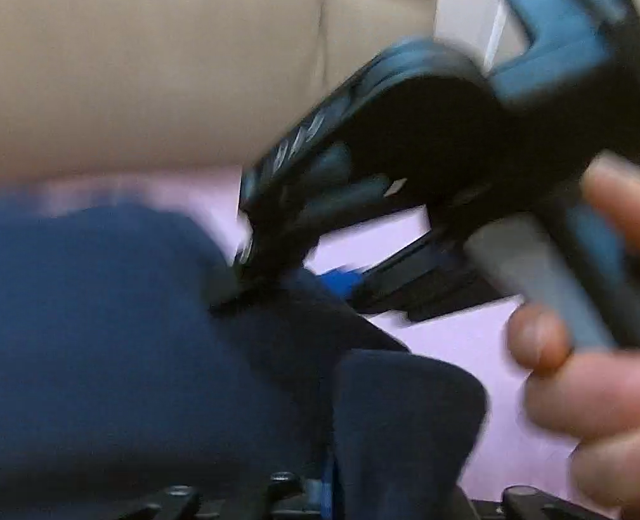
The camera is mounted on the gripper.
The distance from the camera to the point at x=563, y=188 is 12 centimetres.
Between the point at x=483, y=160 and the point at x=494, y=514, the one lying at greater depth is the point at x=483, y=160.
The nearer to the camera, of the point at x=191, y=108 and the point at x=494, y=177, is the point at x=494, y=177.
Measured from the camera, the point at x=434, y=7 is 82 centimetres away.
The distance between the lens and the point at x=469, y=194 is 13 centimetres.
